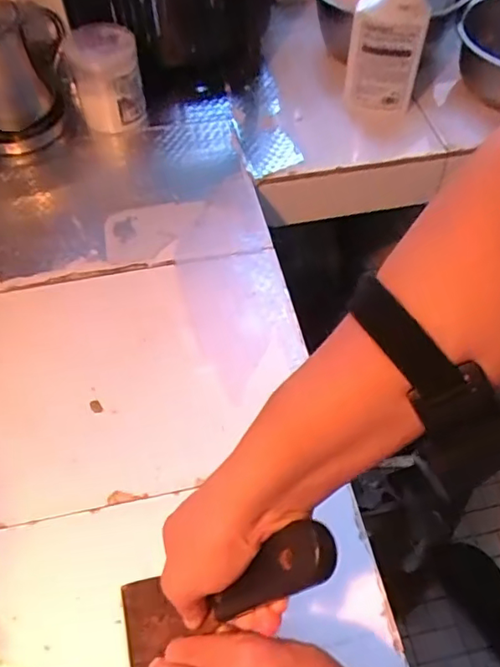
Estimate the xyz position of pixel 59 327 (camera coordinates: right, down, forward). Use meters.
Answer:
(-0.187, -0.006, 0.539)

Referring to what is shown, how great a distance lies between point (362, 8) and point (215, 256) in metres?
0.359

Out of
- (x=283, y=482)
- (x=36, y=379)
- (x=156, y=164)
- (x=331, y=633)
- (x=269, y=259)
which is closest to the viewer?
(x=283, y=482)

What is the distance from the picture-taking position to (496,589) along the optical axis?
1031 mm

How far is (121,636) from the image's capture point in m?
0.376

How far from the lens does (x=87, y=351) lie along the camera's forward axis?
0.521 m

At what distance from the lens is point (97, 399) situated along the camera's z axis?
1.605 ft

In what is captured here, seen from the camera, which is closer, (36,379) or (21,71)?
(36,379)

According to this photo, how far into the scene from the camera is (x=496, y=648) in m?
0.986

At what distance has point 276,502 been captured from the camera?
0.283 meters

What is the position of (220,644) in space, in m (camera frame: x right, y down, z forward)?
(-0.017, 0.177, 0.300)

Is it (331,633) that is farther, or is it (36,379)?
(36,379)

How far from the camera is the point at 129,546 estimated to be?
0.412 m

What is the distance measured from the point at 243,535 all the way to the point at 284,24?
2.577 ft

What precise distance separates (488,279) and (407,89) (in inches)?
22.87

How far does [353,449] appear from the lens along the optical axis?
0.906 feet

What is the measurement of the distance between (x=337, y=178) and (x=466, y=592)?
845 mm

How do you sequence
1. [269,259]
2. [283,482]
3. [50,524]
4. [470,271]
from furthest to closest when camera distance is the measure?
[269,259], [50,524], [283,482], [470,271]

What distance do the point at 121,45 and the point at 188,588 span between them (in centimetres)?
59.9

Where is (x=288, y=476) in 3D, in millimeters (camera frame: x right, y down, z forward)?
(20, 74, 279)

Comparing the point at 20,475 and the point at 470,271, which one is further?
the point at 20,475

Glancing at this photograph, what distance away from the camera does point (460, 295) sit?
24.1 cm

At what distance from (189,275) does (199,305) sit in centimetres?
4.1
